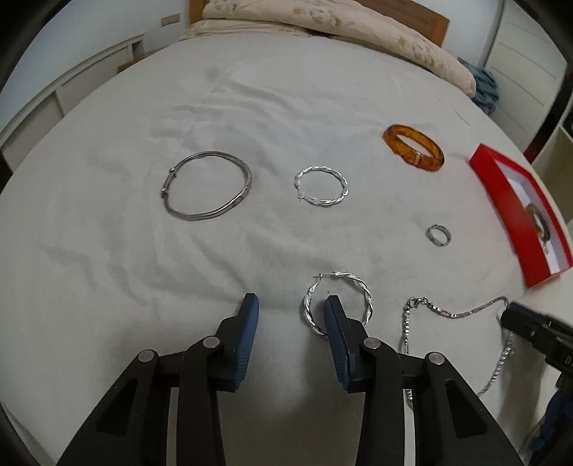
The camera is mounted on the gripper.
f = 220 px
[request] Depth estimate for the spot at column 370, row 198, please.
Options: 16 cm | 22 cm | 32 cm
[reply] 16 cm
[request] Please compute the straight-line distance between the spot at column 253, row 98 and the spot at column 229, row 97.
Options: 2 cm | 3 cm | 10 cm | 6 cm
[reply] 3 cm
[request] Would you say the spot at column 192, row 139 lies more than 24 cm from where the camera is?
Options: Yes | No
[reply] No
[request] How far do you reckon the spot at column 415, row 247 is from the spot at column 126, row 139?
Options: 30 cm | 57 cm
[reply] 30 cm
[request] Camera-wise, the spot at column 126, row 139 or the spot at column 415, row 247, which is closer?
Options: the spot at column 126, row 139 | the spot at column 415, row 247
[reply] the spot at column 415, row 247
[request] I'd like to know the distance between the spot at column 369, row 243 and the spot at column 370, row 198.
Options: 9 cm | 2 cm | 4 cm | 1 cm
[reply] 4 cm
[request] camera to the spot at column 229, row 97 distance pls
Options: 36 cm | 23 cm
[reply] 23 cm
